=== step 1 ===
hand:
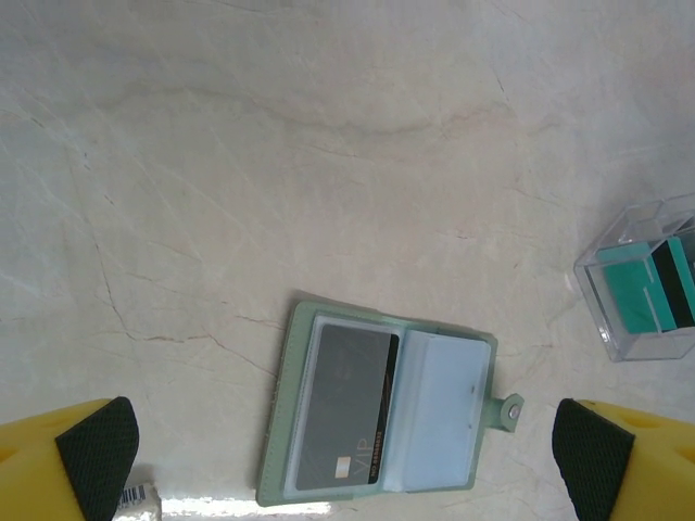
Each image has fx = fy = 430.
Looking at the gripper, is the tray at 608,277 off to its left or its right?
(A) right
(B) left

A

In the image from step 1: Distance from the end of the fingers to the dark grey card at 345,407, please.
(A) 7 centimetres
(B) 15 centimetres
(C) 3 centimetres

B

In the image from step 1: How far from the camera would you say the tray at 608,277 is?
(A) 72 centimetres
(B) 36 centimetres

B

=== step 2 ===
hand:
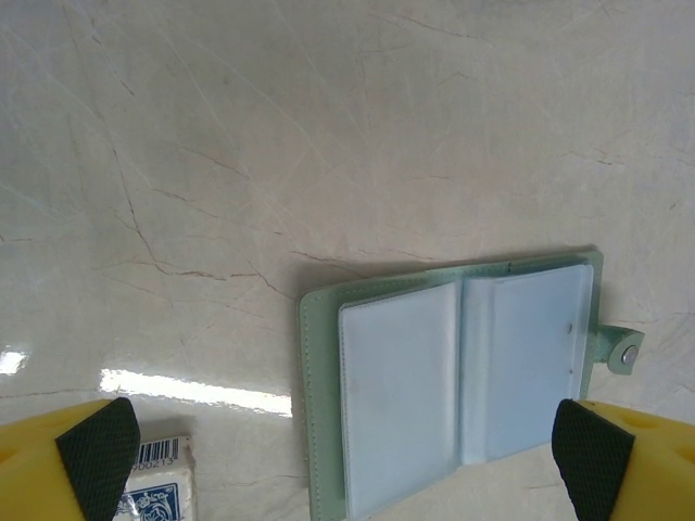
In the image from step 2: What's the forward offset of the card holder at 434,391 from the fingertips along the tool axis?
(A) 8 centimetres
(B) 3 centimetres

A

